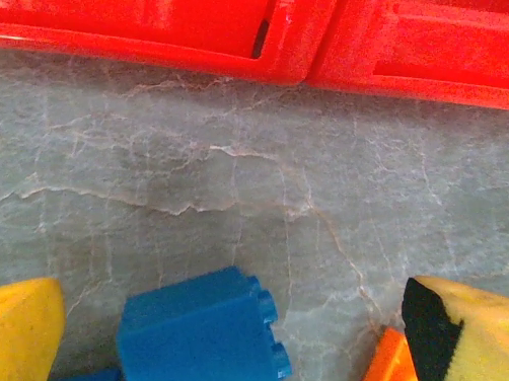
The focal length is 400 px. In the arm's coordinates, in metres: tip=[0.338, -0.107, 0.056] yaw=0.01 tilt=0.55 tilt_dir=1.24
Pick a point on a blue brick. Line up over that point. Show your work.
Blue brick: at (200, 337)
Spot straight below the gripper: (205, 260)
Offset right in the image ≈ -0.005 m
Offset up in the image ≈ -0.014 m
Image right, in the arm's axes = (cos(yaw), sin(yaw)) = (cos(0.01), sin(0.01)) = (1.000, 0.010)
Image up, in the arm's axes = (-sin(yaw), cos(yaw)) = (-0.010, 1.000)
Move = offset right × image right + offset up × image up = -0.005 × (1.000, 0.010) + (-0.014) × (-0.010, 1.000) = (-0.005, -0.014) m
Target = tip + move = (0.338, -0.107) + (-0.005, -0.014) = (0.333, -0.121) m
Distance to move = √((-0.005)² + (-0.014)²) = 0.015 m
Lined up already (within 0.02 m)? 0.015 < 0.02, so yes
